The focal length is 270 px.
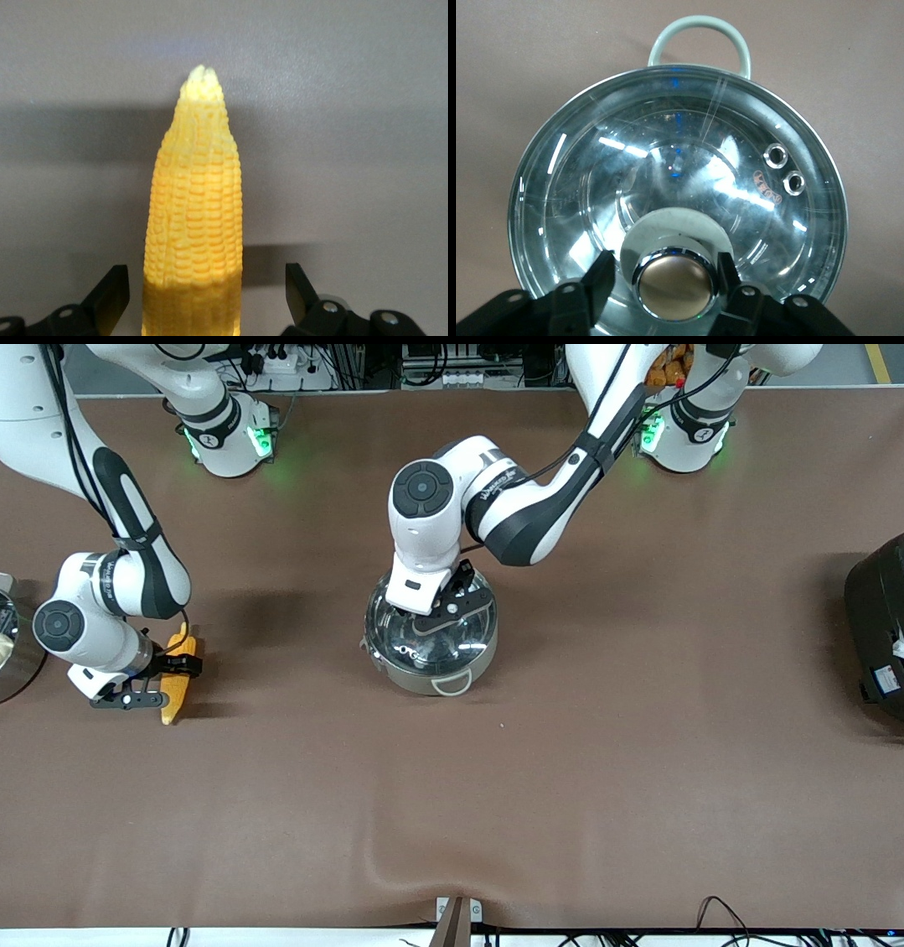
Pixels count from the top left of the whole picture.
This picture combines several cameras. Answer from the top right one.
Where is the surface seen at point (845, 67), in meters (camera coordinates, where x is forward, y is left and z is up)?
(0.302, -0.184, 0.116)

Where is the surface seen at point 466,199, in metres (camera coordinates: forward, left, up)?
(0.328, 0.262, -0.035)

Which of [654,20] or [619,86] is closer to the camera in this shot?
[619,86]

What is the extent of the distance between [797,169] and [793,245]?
0.204 feet

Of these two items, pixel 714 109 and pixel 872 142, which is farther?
pixel 872 142

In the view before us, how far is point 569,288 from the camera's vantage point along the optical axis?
0.370ft

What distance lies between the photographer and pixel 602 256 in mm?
146

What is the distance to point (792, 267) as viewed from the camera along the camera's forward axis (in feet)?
0.694

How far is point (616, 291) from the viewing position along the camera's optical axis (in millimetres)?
195

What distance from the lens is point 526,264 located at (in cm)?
19.2

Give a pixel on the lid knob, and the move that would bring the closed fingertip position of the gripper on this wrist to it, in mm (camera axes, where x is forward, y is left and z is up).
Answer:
(673,280), offset (-30, -6, 7)

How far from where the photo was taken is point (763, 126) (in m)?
0.189

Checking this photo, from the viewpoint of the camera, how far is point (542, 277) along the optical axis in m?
0.200

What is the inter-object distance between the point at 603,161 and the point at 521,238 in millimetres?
80

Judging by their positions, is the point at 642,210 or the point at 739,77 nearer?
the point at 739,77

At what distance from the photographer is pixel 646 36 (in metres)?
0.294

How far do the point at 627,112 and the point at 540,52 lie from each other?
178 mm
